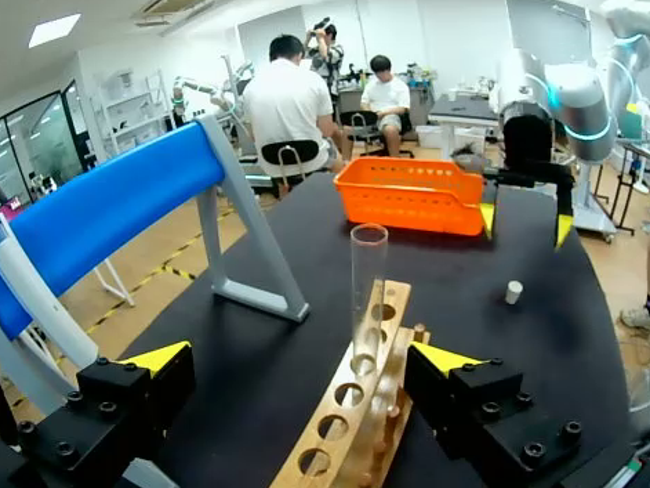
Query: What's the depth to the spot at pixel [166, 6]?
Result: 97.7 in
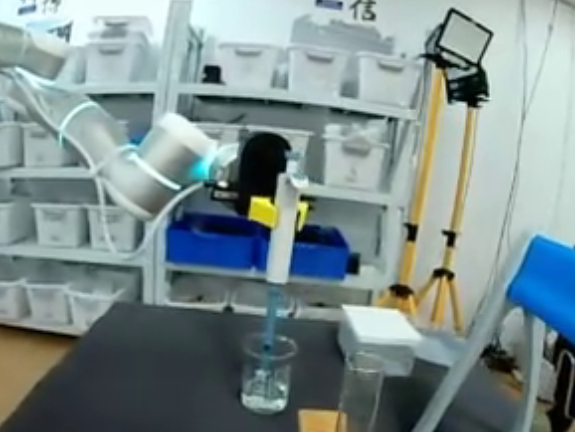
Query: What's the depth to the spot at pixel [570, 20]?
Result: 91.0 in
